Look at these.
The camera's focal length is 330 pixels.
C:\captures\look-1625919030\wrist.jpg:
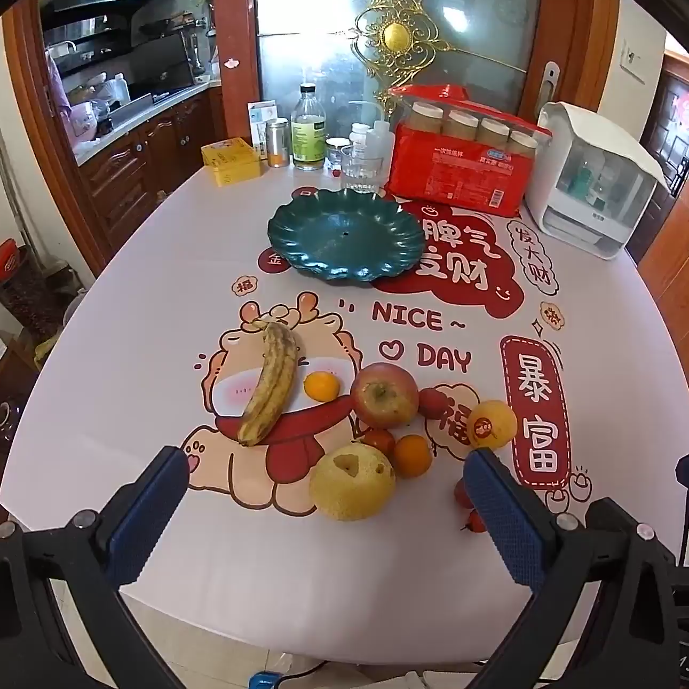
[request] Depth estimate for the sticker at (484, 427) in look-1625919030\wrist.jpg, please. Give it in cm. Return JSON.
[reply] {"result_cm": 28.7}
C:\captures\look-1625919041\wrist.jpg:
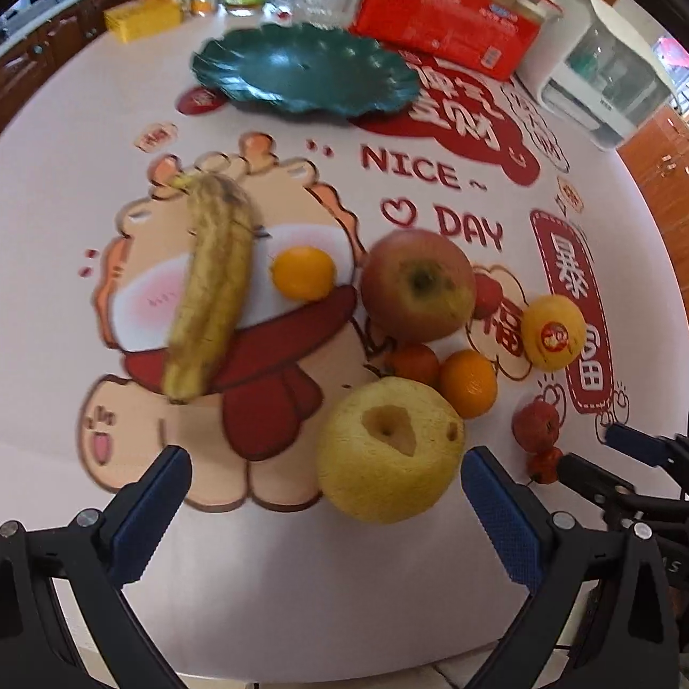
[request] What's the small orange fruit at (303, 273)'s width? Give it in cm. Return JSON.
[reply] {"result_cm": 3.6}
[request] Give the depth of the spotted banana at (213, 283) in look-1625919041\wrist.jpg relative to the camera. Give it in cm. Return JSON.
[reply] {"result_cm": 15.3}
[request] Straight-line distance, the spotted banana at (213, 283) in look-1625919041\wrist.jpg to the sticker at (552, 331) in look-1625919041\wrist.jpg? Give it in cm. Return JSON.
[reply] {"result_cm": 21.0}
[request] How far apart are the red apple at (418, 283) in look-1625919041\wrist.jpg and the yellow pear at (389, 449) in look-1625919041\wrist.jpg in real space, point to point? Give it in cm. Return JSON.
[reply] {"result_cm": 8.0}
